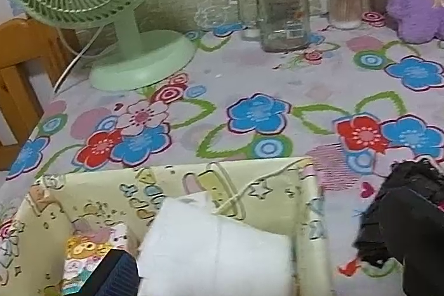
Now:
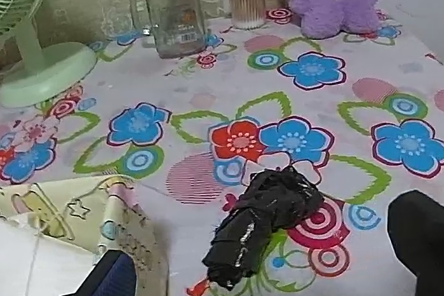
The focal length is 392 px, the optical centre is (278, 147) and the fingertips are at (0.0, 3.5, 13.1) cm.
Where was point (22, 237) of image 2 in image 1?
[203, 217]
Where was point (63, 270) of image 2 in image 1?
[251, 249]
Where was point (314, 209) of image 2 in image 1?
out of view
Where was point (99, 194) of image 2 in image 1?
[286, 175]
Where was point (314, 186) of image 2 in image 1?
out of view
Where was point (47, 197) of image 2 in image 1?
[228, 177]
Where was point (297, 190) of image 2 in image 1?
[434, 180]
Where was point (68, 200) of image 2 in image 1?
[252, 180]
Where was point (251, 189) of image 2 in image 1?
[394, 178]
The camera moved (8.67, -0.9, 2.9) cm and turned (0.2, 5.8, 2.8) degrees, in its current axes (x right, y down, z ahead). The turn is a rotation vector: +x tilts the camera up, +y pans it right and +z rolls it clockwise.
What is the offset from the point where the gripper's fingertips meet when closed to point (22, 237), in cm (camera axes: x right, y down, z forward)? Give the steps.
Match in image 1: (203, 217)
Lens distortion: too large to triangulate
Estimated depth: about 19.1 cm
Right of the camera: about -15.2 cm
Down from the camera: about 5.3 cm
From the fingertips = (right, down, depth) - fingertips = (-15.2, 5.3, 19.1) - (0.0, 3.5, 13.1) = (-15.2, 1.8, 6.0) cm
Between the fingers? no
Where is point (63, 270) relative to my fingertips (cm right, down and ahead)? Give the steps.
Match in image 1: (251, 249)
Lens distortion: too large to triangulate
Estimated depth: about 19.4 cm
Right of the camera: about -12.4 cm
Down from the camera: about 7.1 cm
From the fingertips = (right, down, depth) - fingertips = (-12.4, 7.1, 19.4) - (0.0, 3.5, 13.1) = (-12.4, 3.6, 6.3) cm
Between the fingers? no
